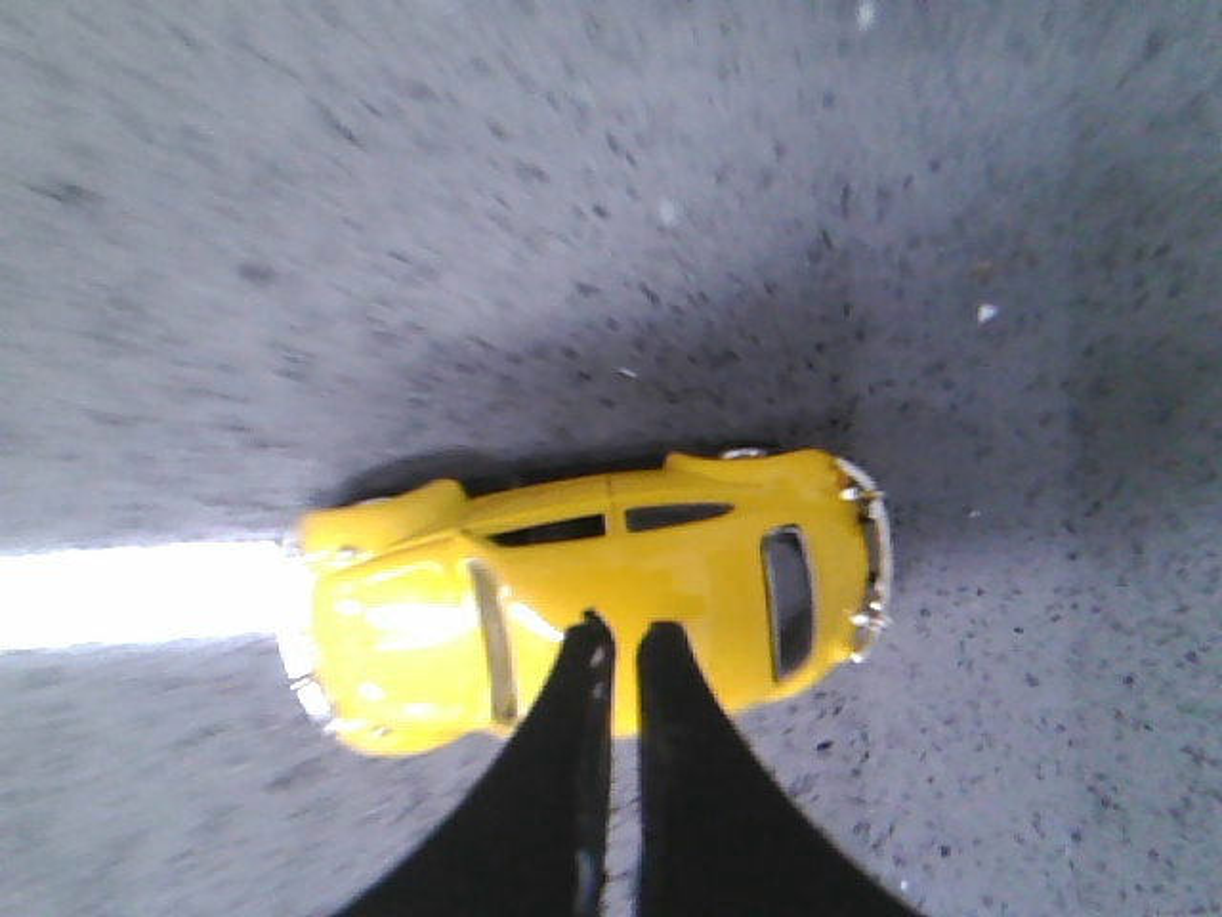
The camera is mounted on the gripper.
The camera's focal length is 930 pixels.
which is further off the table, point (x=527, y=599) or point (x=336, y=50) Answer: Point (x=527, y=599)
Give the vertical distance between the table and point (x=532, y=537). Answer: Around 25 mm
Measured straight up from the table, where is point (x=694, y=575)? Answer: Around 33 mm
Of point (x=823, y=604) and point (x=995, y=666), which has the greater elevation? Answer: Point (x=823, y=604)
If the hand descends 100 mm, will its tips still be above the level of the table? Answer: No
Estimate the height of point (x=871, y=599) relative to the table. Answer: Around 21 mm
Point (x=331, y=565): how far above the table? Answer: Around 23 mm
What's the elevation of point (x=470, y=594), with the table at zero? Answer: Around 32 mm
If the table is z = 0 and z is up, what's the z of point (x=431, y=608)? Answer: Around 31 mm
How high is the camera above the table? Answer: Around 182 mm
